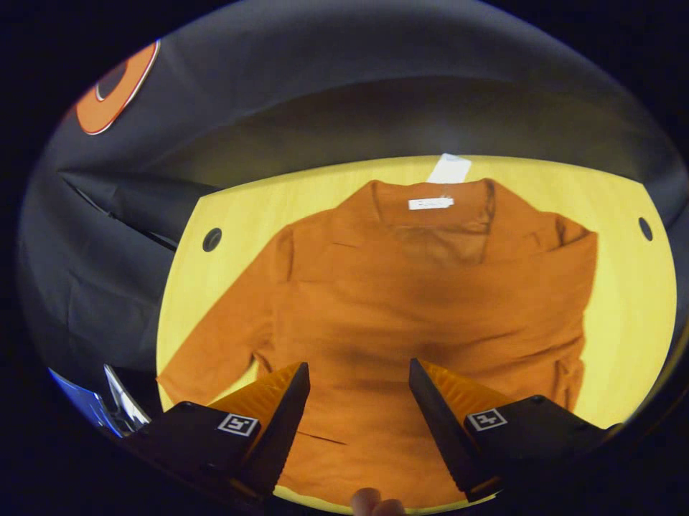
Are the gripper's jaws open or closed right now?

The jaws are open, with a gap between them.

Let me know the depth of the surface at [251, 189].

Approximately 43.8 cm

I'd like the distance from the camera to the sweater at [413, 301].

Approximately 22.9 cm

The surface at [259, 385]: less than 6.7 cm from camera? (yes/no)

No

Is it the surface at [468, 322] or the surface at [349, 211] that's closer to the camera?

The surface at [468, 322]

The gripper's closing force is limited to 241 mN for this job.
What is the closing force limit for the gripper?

The closing force limit is 241 mN.

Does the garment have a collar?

Yes, it has a collar at the top.

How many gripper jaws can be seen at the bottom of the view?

Two gripper jaws can be seen.

